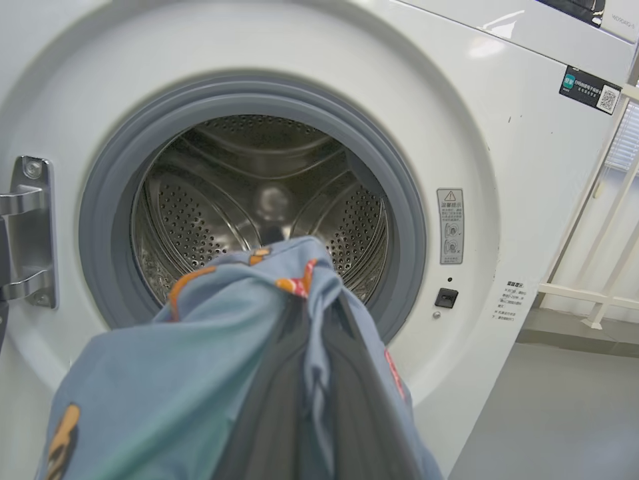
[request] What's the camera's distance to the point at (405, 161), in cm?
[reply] Looks like 29.7 centimetres.
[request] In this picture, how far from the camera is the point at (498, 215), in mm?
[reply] 309 millimetres or so.
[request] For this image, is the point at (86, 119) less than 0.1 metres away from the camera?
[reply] no
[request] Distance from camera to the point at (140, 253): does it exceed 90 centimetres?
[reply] no
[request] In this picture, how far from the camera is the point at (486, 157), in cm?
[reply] 28.8 centimetres or so.
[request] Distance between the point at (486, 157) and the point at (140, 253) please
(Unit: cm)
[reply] roughly 38.2 centimetres
